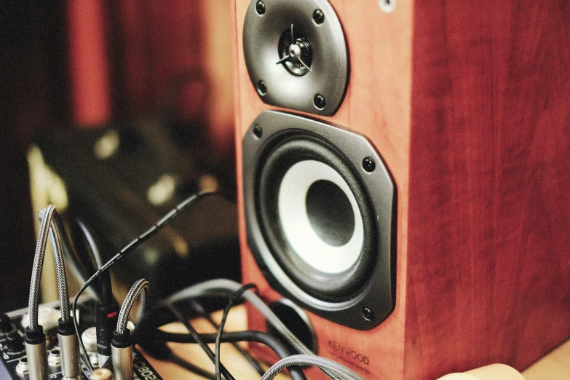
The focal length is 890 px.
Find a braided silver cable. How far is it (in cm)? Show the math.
Location: (39, 264)
Endpoints: (30, 328), (49, 204)
Apparent size = √((49 - 30)² + (328 - 204)²) = 125 px
Actual size ≈ 7.8 cm
Distance from the camera = focal length · actual size / apparent size = 890 · 7.8 / 125 = 55.5 cm
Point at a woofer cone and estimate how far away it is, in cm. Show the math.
Location: (316, 216)
Endpoints: (284, 135), (348, 299)
Apparent size = √((348 - 284)² + (299 - 135)²) = 176 px
Actual size ≈ 11.8 cm
Distance from the camera = focal length · actual size / apparent size = 890 · 11.8 / 176 = 59.7 cm
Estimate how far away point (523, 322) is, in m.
0.622
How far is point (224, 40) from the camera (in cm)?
77.6
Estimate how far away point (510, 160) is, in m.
0.568
